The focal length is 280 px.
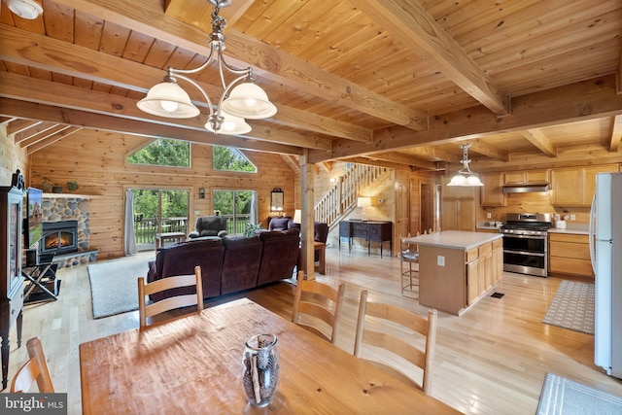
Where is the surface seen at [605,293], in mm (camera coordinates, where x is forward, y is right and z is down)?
(2473, 2590, 759)

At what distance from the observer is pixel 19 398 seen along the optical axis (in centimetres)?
91

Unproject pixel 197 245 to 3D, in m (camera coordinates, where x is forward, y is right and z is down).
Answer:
(3.81, -1.53, 0.51)

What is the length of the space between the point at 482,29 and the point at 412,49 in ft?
1.70

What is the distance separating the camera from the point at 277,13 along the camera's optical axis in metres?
1.60

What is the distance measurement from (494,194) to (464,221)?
852 mm

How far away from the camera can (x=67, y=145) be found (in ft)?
22.2

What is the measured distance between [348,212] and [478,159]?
363 cm

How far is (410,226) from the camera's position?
8.12 meters

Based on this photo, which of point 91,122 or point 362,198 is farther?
point 362,198

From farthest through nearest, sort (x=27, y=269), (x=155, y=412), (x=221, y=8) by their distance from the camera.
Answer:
(x=27, y=269) → (x=221, y=8) → (x=155, y=412)

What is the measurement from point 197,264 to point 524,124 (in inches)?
162

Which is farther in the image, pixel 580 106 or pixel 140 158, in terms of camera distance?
pixel 140 158

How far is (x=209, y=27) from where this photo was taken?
158 centimetres

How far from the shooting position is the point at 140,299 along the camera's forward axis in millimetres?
1730

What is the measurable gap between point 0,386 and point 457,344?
4068 millimetres

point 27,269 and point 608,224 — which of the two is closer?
point 608,224

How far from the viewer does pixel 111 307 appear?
12.9 feet

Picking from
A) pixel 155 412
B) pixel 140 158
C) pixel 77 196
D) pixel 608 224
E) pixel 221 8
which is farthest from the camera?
pixel 140 158

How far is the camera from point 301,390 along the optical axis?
1.10 meters

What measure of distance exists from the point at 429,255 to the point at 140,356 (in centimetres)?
364

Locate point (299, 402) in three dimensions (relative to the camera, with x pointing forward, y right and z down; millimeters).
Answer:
(1031, -41, 715)

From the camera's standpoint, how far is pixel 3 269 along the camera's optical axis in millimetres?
2232
